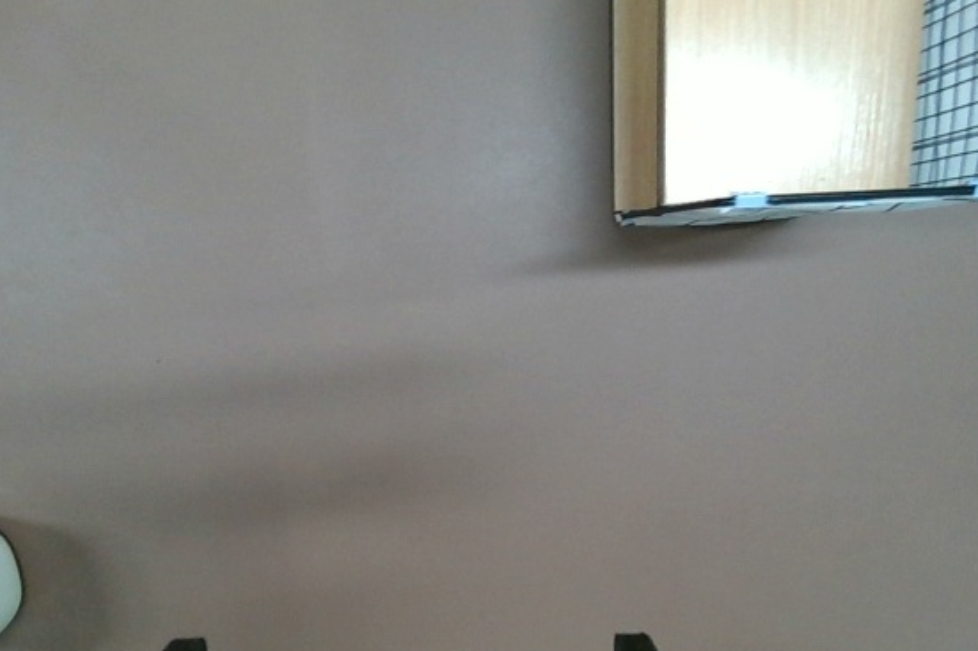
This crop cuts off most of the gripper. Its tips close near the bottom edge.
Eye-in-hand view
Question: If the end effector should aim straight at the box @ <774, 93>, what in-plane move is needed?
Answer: 20.0 centimeters right; 20.3 centimeters up

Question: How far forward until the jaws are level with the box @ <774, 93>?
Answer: ~29.0 centimeters

